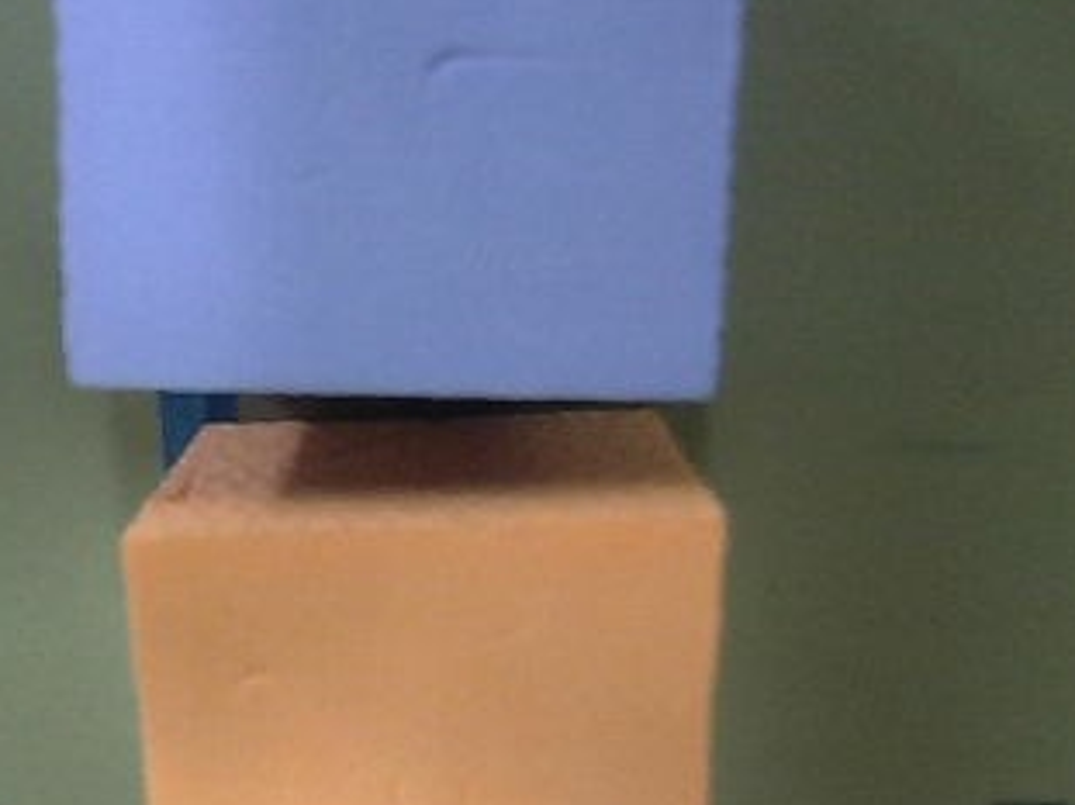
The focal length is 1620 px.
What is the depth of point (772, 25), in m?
0.197
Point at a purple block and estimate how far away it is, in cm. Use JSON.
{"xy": [406, 50], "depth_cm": 13.9}
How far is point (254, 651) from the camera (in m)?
0.153
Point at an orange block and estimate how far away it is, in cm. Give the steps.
Position in the image: (423, 775)
Edges: (143, 774), (709, 757)
Size in the image = √((709 − 143)² + (774 − 757)²) = 566 px
Real size ≈ 5.4 cm
Distance = focal length × real size ÷ size in the image = 1620 × 5.4 ÷ 566 = 15.5 cm
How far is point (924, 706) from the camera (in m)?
0.214
